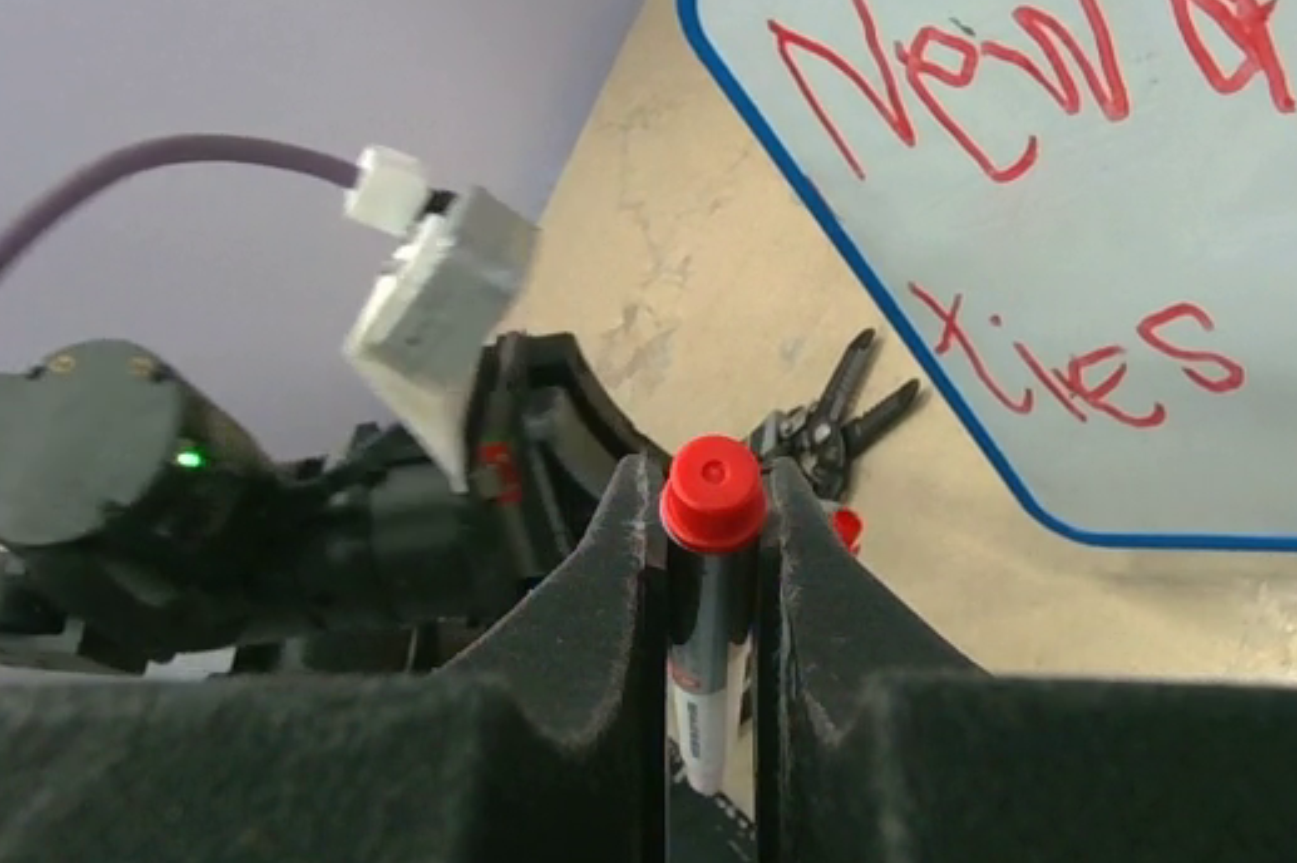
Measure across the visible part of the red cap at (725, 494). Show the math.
Real size ≈ 1.0 cm
Edge pixels: (663, 494), (763, 494)
Apparent size = 763 - 663 = 100 px
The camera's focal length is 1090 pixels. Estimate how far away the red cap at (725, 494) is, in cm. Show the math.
Depth = focal length · real size / apparent size = 1090 · 1.0 / 100 = 10.9 cm
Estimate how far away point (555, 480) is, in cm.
30.7
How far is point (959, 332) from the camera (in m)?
0.299
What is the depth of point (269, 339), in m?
0.731
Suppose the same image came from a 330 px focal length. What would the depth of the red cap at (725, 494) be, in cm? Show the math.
Depth = focal length · real size / apparent size = 330 · 1.0 / 100 = 3.3 cm
